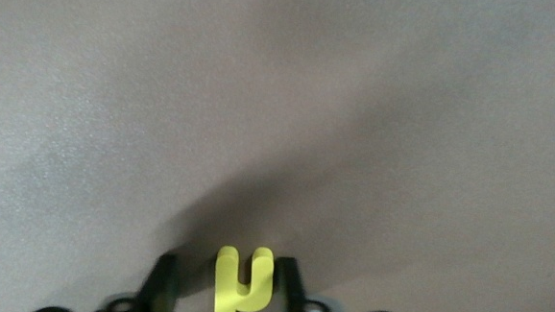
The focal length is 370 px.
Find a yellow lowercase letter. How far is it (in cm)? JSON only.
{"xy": [243, 286], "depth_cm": 15.2}
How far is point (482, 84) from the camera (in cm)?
13.9
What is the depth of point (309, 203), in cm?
14.9
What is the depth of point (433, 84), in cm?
14.0
